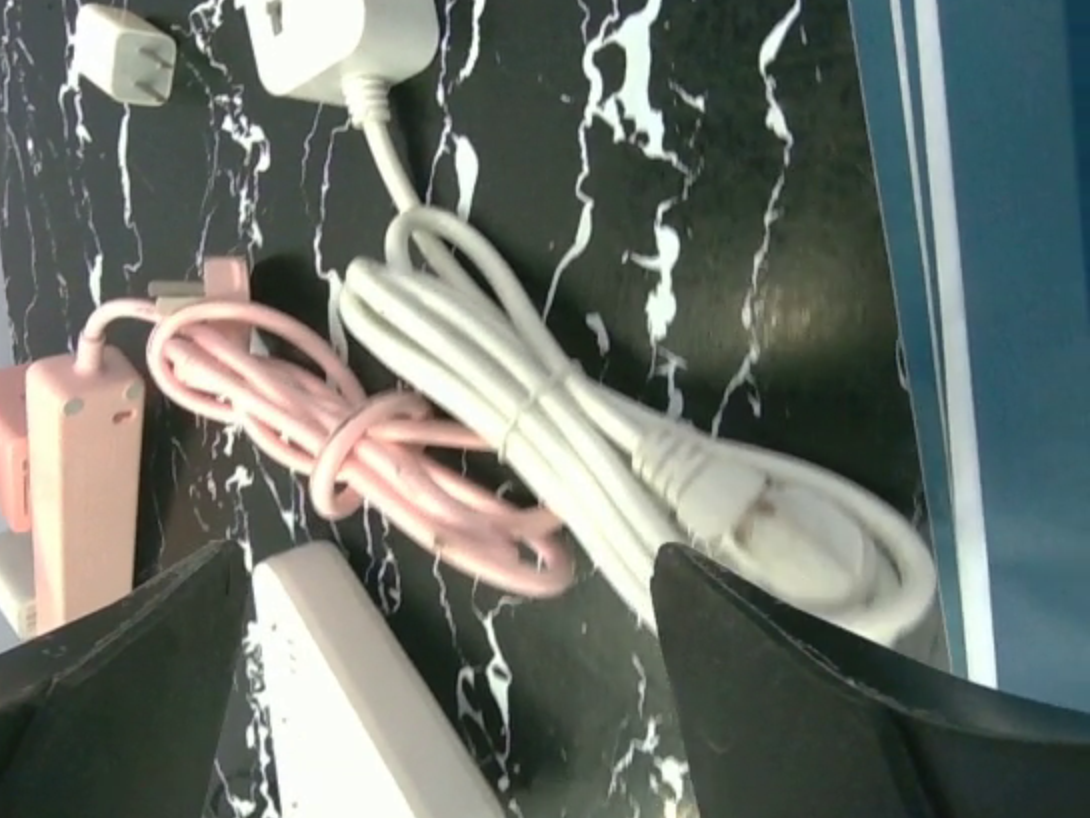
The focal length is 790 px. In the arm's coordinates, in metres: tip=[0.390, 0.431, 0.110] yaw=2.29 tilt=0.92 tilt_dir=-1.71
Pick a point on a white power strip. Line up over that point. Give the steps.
White power strip: at (391, 811)
Spot straight below the gripper: (607, 496)
Error right in the picture ≈ -0.072 m
Error up in the picture ≈ -0.119 m
Picture right, in the arm's axes = (cos(yaw), sin(yaw)) = (cos(2.29), sin(2.29)) = (-0.659, 0.752)
Picture up, in the arm's axes = (-sin(yaw), cos(yaw)) = (-0.752, -0.659)
Move = error right · picture right + error up · picture up = -0.072 · (-0.659, 0.752) + (-0.119) · (-0.752, -0.659) = (0.137, 0.024) m
Target = tip + move = (0.390, 0.431) + (0.137, 0.024) = (0.527, 0.455) m
Length of the move = √(0.137² + 0.024²) = 0.139 m
Lined up already (within 0.02 m)? 0.139 ≥ 0.02, so no
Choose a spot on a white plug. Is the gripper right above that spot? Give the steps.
White plug: at (323, 27)
Spot straight below the gripper: (607, 496)
Error right in the picture ≈ -0.092 m
Error up in the picture ≈ 0.123 m
Picture right, in the arm's axes = (cos(yaw), sin(yaw)) = (cos(2.29), sin(2.29)) = (-0.659, 0.752)
Picture up, in the arm's axes = (-sin(yaw), cos(yaw)) = (-0.752, -0.659)
Move = error right · picture right + error up · picture up = -0.092 · (-0.659, 0.752) + 0.123 · (-0.752, -0.659) = (-0.032, -0.150) m
Target = tip + move = (0.390, 0.431) + (-0.032, -0.150) = (0.358, 0.281) m
Length of the move = √((-0.032)² + (-0.150)²) = 0.153 m
Lined up (within 0.02 m)? 0.153 ≥ 0.02, so no
